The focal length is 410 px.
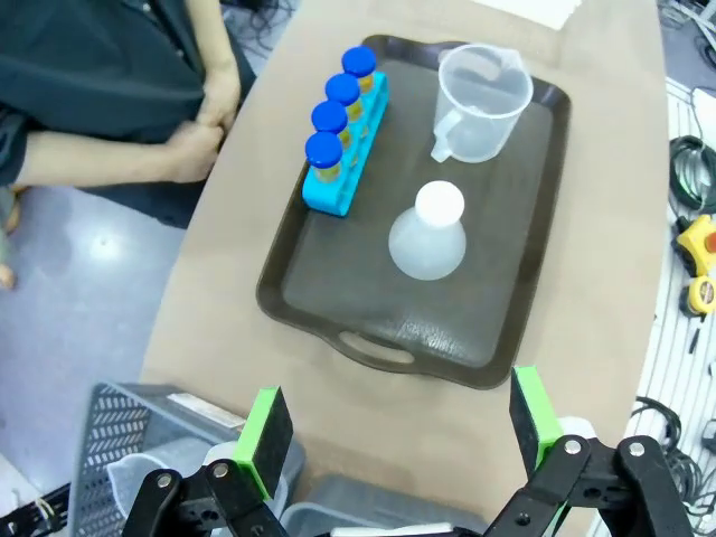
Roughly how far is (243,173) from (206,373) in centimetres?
25.0

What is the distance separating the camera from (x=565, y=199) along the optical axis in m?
0.451

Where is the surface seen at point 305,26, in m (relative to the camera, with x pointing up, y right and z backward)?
(0.373, -0.081, -0.527)

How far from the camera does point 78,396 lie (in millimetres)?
1386

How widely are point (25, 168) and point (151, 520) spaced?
0.504m

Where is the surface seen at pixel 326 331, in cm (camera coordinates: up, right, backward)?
(-6.0, -3.6, -42.5)

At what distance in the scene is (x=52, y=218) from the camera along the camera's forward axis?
153.7 centimetres

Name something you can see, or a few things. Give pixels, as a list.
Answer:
- rack (346,167)

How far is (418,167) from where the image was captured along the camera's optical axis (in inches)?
18.33

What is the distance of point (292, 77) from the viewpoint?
1.672ft

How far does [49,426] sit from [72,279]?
701mm

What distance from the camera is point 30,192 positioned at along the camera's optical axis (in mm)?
1582

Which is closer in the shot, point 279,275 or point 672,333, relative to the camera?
point 279,275

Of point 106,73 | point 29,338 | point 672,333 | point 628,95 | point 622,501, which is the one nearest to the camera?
point 622,501

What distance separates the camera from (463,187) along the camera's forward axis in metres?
0.457

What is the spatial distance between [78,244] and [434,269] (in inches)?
67.53

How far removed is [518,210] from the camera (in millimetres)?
448

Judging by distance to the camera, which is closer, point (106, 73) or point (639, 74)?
point (106, 73)
